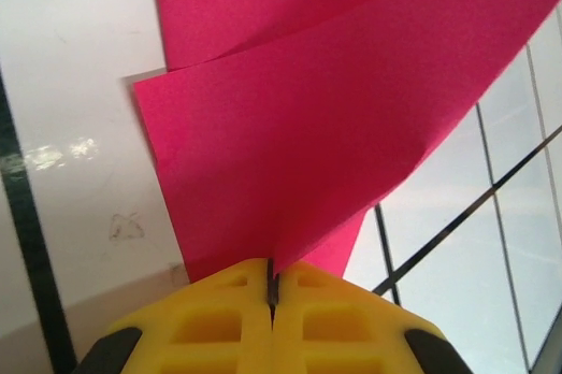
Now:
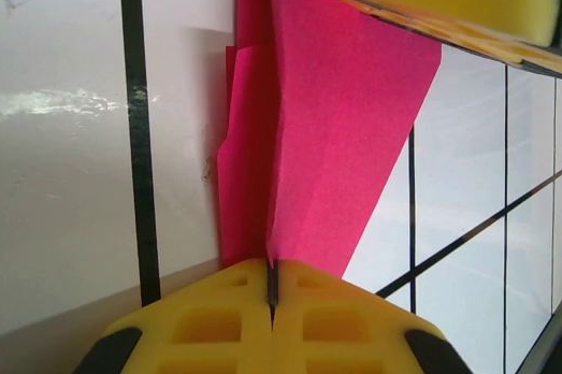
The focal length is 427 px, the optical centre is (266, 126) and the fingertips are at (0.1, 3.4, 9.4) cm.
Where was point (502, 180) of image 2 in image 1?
[483, 158]
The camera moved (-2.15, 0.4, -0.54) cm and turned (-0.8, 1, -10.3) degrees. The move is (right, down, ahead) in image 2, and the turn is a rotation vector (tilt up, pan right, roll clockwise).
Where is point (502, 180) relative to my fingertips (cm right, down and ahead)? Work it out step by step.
Match in image 1: (483, 158)
Lens distortion: small
Without the rotation = (483, 158) rotated by (0.8, -1, 10.3) degrees = (465, 189)
Shift in x = 465 - 502 = -37 px
Pixels from centre = 465 - 266 = 199 px
Depth = (focal length * move right - pixels from centre * move ahead) / shift = (427 * (-2.15) - 199 * (-0.54)) / (-37) = (-918.05 - (-107.46)) / (-37) = -810.59 / (-37) = 21.9 cm
Right of the camera = (x - centre x) * depth / focal length = (502 - 266) * 21.9 / 427 = 12.1 cm
Down from the camera = (y - centre y) * depth / focal length = (180 - 126) * 21.9 / 427 = 2.8 cm
Offset = (right, down, depth) - fingertips = (12.1, 2.8, 21.9) - (0.1, 3.4, 9.4) = (12.0, -0.6, 12.5) cm
If I closed now, would that point be between the fingertips? no
